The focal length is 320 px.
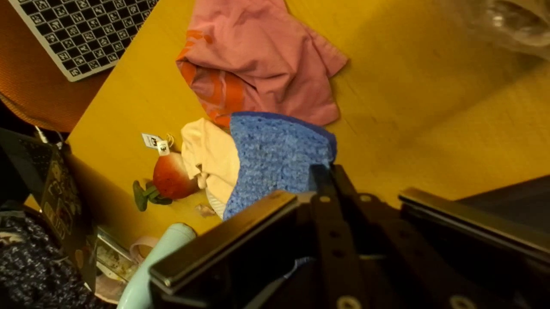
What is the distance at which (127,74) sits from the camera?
1.672 feet

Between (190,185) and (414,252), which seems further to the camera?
(190,185)

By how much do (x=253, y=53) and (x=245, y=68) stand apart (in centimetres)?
1.9

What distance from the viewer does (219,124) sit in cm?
44.8

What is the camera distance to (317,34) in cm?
36.0

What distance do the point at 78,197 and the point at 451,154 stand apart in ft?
2.71

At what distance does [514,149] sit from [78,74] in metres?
0.75

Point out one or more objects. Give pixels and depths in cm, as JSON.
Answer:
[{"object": "blue sponge", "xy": [275, 155], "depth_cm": 18.3}]

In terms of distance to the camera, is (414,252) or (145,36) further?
(145,36)

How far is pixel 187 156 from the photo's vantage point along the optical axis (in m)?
0.51

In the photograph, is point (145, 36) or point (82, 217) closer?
point (145, 36)

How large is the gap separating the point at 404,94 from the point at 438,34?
7.3 cm

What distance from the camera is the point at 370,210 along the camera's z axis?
11.7 cm

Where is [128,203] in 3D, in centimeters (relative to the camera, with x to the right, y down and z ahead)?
(-35.1, 11.7, 75.6)

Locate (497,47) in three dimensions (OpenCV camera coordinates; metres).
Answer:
(0.220, -0.106, 0.311)

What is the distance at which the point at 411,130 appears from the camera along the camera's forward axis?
0.39 meters

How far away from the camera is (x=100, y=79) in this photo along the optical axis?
2.232 ft

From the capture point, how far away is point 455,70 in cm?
33.6
